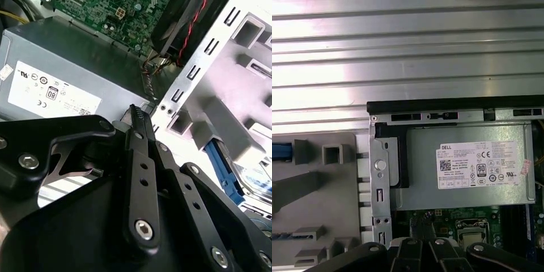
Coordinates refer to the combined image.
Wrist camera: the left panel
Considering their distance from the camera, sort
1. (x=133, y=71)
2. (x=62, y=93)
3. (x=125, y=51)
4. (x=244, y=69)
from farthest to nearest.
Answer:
(x=244, y=69)
(x=125, y=51)
(x=133, y=71)
(x=62, y=93)

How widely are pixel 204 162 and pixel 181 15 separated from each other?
0.325 m

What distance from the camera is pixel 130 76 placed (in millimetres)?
233

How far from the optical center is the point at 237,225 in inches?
3.54

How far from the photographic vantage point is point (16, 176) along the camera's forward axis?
0.212 ft

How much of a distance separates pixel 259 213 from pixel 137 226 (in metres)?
0.287

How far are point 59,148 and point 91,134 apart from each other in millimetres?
17

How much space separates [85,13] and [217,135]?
0.860 feet

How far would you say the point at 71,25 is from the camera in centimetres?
29.0

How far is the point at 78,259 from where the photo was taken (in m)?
0.055

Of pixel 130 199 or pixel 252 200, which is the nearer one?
pixel 130 199

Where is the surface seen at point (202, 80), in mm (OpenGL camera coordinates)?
(100, 85, -349)

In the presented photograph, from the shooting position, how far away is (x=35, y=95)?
19.6cm

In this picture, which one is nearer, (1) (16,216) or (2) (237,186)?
(1) (16,216)

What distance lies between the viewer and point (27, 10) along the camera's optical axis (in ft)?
0.901

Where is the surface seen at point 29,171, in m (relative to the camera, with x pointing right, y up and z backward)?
(-0.033, -0.011, -0.067)

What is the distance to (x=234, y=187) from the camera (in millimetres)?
280
